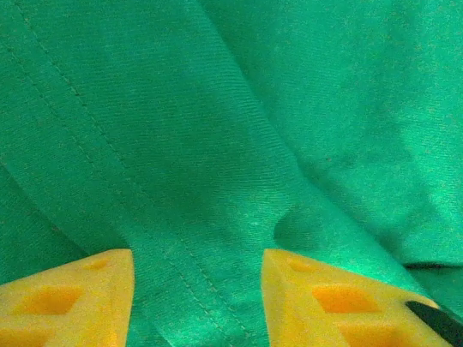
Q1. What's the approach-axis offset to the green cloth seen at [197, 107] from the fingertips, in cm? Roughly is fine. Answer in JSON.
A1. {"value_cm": 1}

